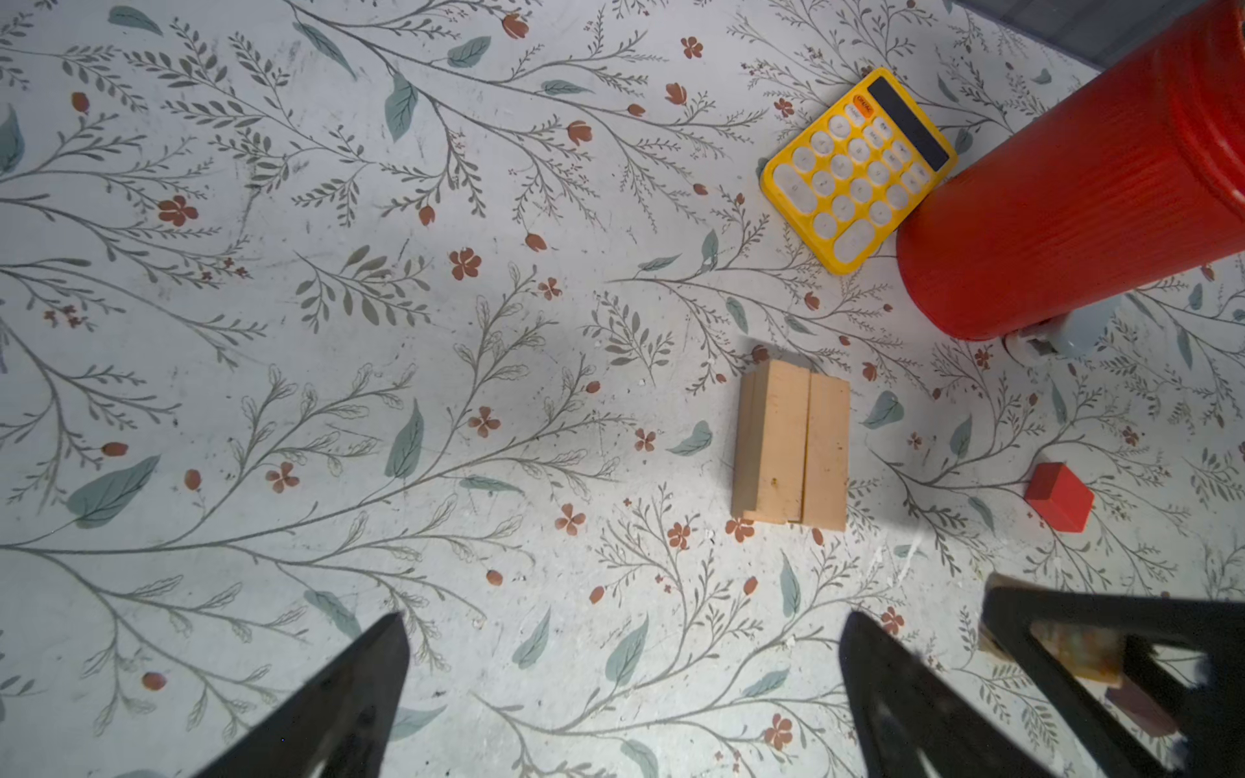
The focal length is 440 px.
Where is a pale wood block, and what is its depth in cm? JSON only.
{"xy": [827, 390], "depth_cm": 23.5}
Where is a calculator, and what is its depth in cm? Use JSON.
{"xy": [871, 157], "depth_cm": 29.7}
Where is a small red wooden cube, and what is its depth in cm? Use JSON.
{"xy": [1061, 498], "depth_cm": 27.9}
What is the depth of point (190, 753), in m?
0.168
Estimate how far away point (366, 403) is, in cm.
20.7
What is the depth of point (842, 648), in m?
0.094
